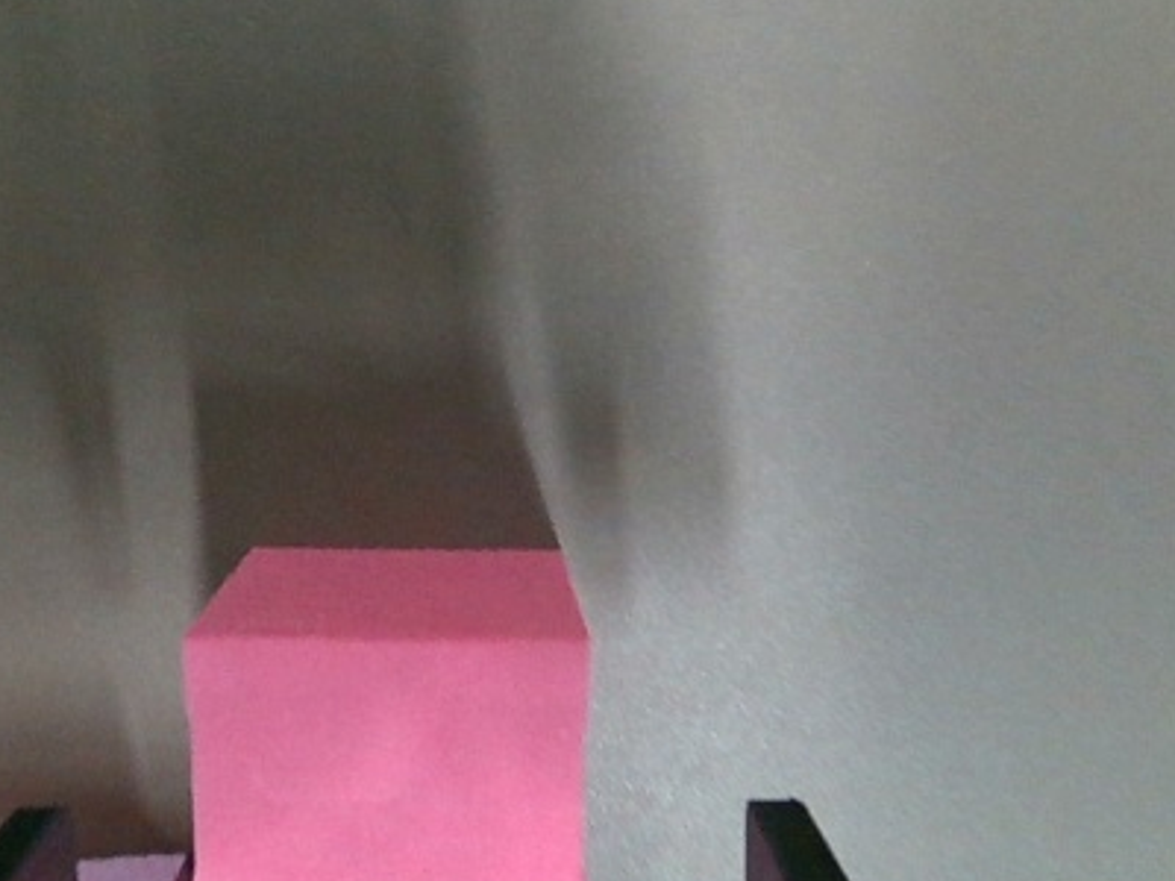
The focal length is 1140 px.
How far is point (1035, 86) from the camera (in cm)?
21.2
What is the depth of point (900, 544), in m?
0.22
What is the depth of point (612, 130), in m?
0.21
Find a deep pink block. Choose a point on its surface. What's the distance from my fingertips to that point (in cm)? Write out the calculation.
Where the fingertips would meet: pixel (413, 820), depth: about 16.4 cm
Deep pink block: pixel (389, 826), depth: about 16.0 cm
Forward = object depth - fingertip depth = 16.0 - 16.4 = -0.4 cm
Right of the fingertips: about -0.3 cm
Down from the fingertips: about 0.0 cm
Total distance = sqrt(forward^2 + right^2 + down^2) = sqrt((-0.4)^2 + (-0.3)^2 + 0.0^2) = 0.5 cm
